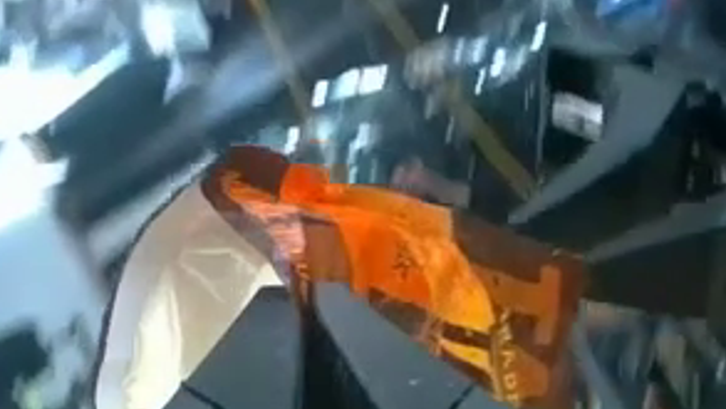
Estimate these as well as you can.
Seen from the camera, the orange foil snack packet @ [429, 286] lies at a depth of 0.13 m.
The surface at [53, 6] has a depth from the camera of 4.11 m.
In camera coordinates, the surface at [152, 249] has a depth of 0.11 m.
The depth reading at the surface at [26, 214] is 4.19 m.
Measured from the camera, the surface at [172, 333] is 0.11 m away.
